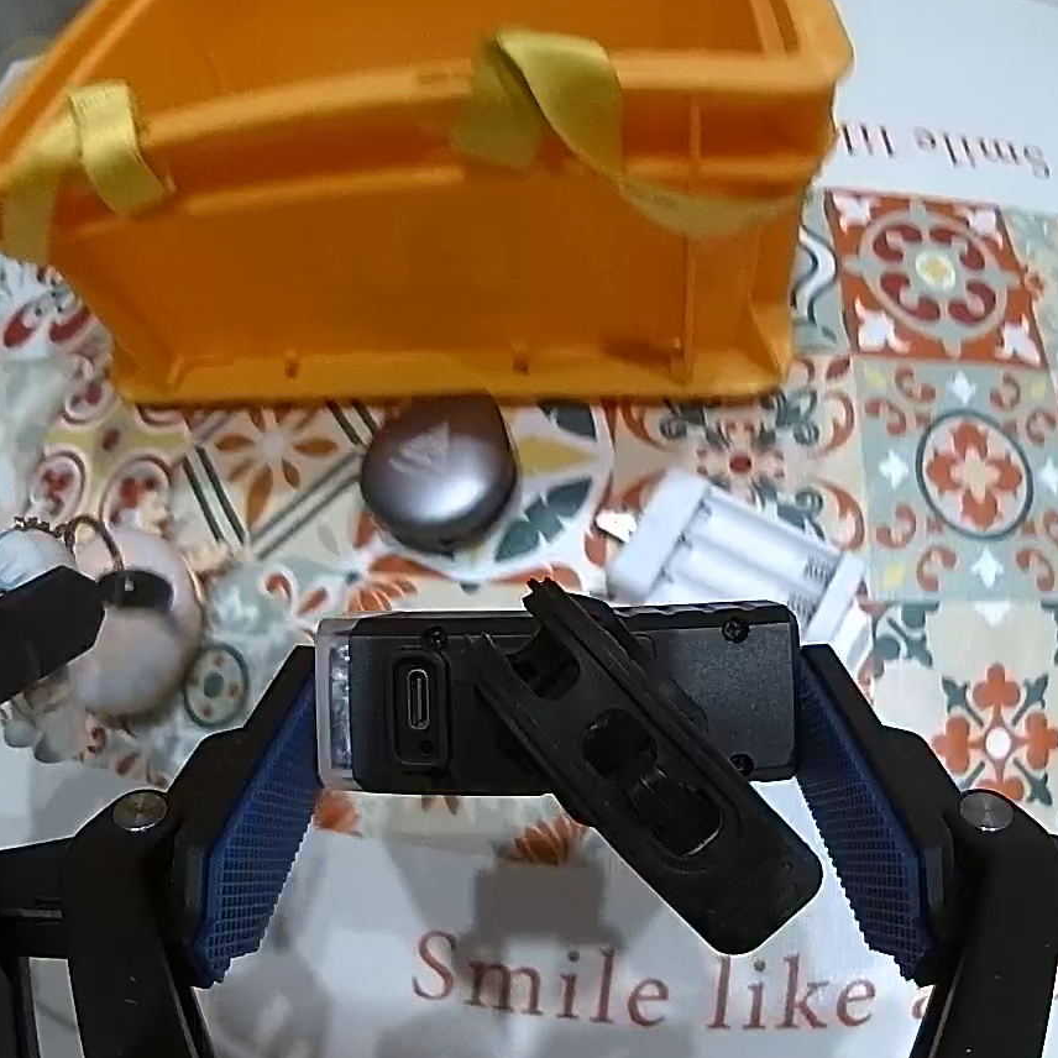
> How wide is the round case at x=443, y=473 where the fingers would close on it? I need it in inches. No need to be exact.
2in.
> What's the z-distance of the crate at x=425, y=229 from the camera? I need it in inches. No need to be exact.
9in.
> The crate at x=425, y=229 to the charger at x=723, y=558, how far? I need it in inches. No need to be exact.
6in.
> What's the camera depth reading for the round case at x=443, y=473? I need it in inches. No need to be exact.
10in.
